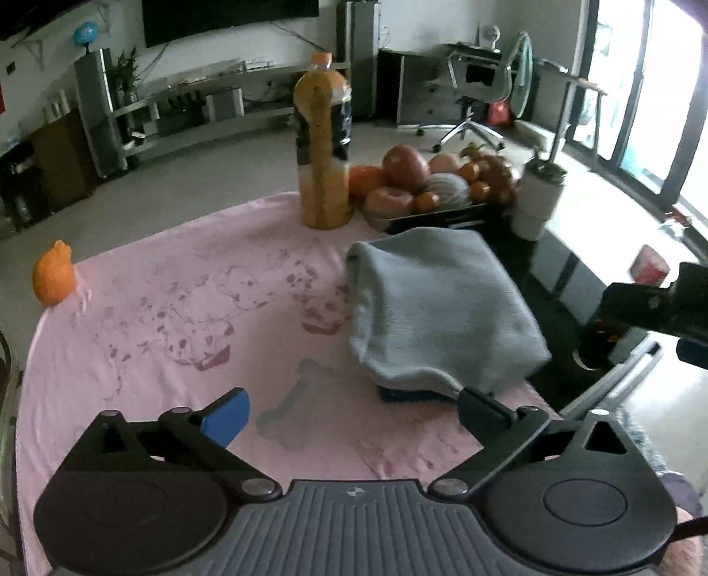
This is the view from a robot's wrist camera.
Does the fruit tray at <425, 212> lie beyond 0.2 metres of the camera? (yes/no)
yes

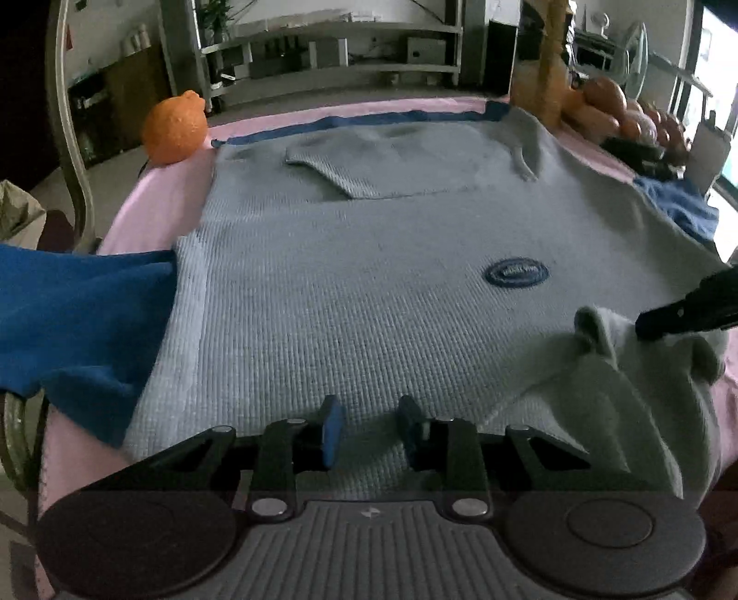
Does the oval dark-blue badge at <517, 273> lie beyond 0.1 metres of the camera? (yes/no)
yes

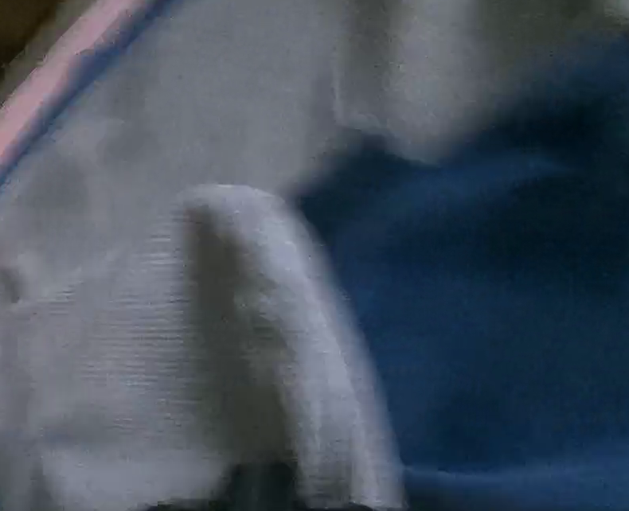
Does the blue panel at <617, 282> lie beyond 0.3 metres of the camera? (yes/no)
no

